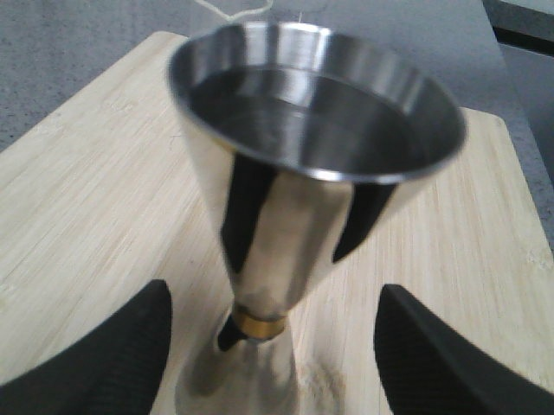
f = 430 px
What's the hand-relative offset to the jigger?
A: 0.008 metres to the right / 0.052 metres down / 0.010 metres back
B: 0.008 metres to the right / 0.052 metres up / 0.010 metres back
B
